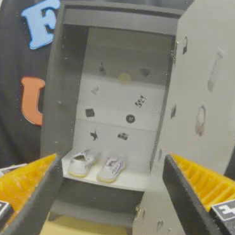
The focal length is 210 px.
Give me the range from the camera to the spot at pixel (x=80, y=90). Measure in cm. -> 81.9 cm
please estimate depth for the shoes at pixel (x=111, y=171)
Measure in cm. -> 67.6 cm
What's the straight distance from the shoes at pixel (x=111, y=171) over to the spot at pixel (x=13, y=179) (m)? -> 0.587 m
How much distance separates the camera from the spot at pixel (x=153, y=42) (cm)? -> 75.0 cm
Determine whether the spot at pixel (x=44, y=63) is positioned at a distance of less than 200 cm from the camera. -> Yep
